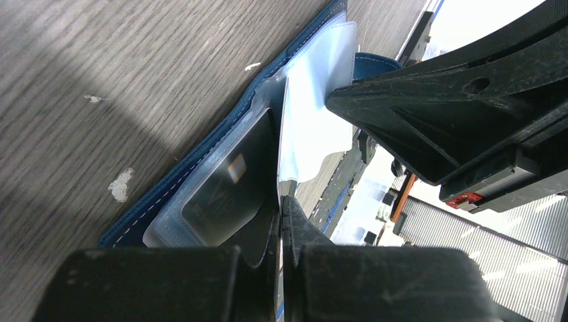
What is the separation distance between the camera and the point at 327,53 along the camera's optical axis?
152 millimetres

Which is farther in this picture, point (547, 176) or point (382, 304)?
point (547, 176)

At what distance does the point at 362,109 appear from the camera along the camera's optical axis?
0.163m

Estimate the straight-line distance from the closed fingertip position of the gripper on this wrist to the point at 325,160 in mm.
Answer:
100

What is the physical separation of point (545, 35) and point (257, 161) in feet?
0.404

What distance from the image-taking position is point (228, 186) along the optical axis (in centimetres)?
11.4

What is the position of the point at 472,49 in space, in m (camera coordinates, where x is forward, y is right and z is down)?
(0.132, 0.087, -0.052)

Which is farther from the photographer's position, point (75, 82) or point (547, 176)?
point (547, 176)

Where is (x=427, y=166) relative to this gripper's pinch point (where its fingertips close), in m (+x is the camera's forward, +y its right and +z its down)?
(0.018, 0.086, -0.016)

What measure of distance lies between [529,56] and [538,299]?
13.017 feet

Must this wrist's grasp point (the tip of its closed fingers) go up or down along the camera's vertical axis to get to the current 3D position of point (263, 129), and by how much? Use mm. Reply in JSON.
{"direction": "up", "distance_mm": 32}

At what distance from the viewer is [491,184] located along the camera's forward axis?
134mm

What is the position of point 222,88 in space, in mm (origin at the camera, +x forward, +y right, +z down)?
(106, -23, -27)

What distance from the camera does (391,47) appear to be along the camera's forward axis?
0.287 meters

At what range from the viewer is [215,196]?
4.30 inches

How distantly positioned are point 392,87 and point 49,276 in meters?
0.154

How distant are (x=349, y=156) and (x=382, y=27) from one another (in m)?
0.123

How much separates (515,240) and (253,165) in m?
4.121

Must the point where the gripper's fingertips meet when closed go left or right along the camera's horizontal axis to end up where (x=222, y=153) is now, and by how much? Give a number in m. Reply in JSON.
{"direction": "left", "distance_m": 0.020}

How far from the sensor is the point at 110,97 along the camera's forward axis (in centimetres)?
7.3

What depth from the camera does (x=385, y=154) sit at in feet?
1.660

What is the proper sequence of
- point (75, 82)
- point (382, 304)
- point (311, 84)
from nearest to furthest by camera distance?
point (382, 304)
point (75, 82)
point (311, 84)

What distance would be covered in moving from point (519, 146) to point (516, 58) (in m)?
0.037

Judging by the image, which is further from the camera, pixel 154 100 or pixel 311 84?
pixel 311 84

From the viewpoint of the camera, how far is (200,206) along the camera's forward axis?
10.4cm

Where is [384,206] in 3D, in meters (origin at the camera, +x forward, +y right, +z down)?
(0.778, 0.271, 0.120)

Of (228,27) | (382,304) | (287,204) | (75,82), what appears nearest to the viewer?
(382,304)
